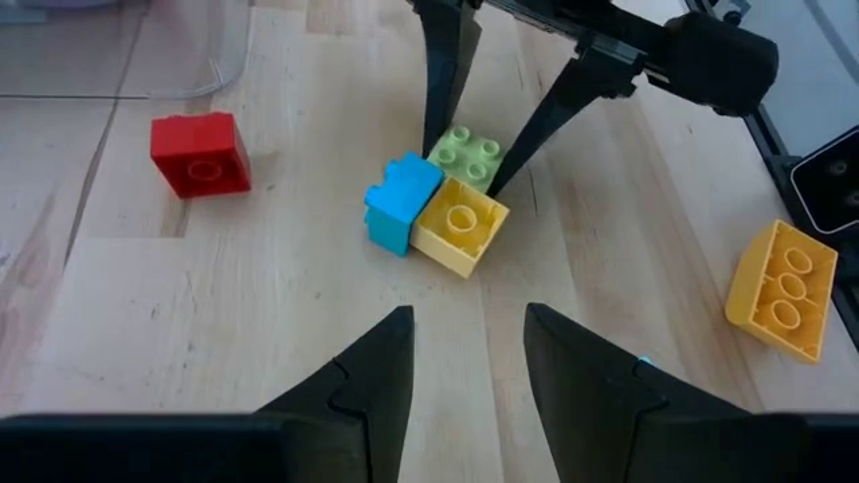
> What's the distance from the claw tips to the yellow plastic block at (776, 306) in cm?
16.7 centimeters in a straight line.
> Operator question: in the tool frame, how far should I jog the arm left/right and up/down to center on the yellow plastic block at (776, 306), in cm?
In gripper coordinates, pointing the fingers straight at the yellow plastic block at (776, 306) calls for a shift of 14.4 centimeters to the right and 3.6 centimeters down.
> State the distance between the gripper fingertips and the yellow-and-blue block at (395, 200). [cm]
I'd put it at 8.2 centimeters.
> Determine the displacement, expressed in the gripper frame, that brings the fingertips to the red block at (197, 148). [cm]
10.6 centimeters to the left, 3.3 centimeters up and 8.2 centimeters forward, gripper frame.
